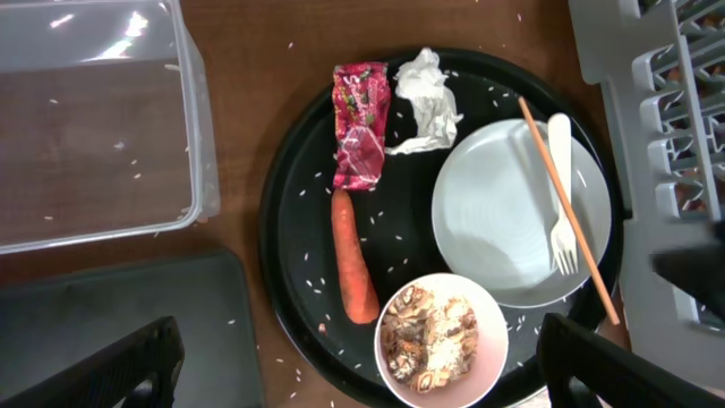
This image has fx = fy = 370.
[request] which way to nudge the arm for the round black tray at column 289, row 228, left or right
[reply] left
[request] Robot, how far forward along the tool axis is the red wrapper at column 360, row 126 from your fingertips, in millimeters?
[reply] 287 millimeters
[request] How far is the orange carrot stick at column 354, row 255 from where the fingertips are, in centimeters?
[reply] 24.8 centimeters
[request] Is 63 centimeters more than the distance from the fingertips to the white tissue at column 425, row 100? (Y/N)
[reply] Y
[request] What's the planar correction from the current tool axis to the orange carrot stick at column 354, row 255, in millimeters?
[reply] 8 millimeters left; 121 millimeters down
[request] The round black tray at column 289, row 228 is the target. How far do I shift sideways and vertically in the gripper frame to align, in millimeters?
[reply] 72 millimeters left; 107 millimeters down
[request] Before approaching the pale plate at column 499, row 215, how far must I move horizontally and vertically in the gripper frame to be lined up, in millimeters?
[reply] 140 millimeters right; 106 millimeters down
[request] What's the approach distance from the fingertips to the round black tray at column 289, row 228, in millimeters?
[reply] 243 millimeters
